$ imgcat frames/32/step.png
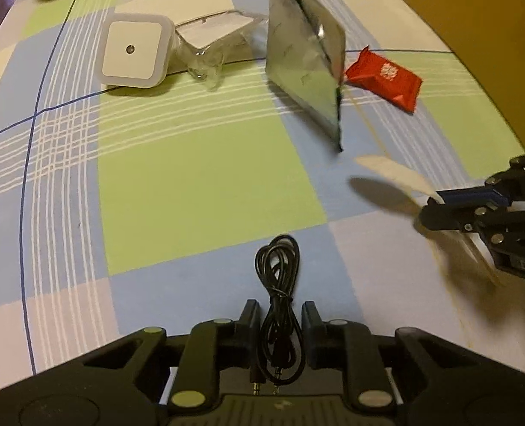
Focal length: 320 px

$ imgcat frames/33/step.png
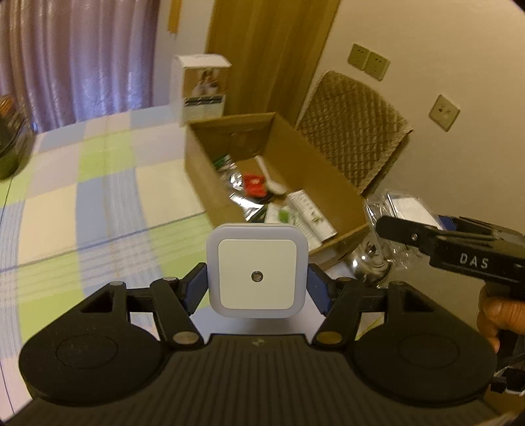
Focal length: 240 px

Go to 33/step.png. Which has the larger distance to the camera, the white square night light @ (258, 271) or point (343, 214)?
point (343, 214)
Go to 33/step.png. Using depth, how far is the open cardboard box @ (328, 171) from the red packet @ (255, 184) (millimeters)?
about 159 mm
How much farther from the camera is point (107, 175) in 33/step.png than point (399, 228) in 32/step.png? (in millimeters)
260 mm
